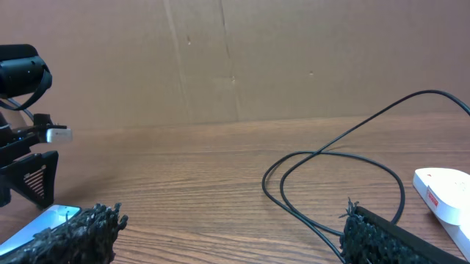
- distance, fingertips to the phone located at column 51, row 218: 44.5 centimetres
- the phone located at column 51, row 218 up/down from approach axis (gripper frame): 23.0 centimetres down
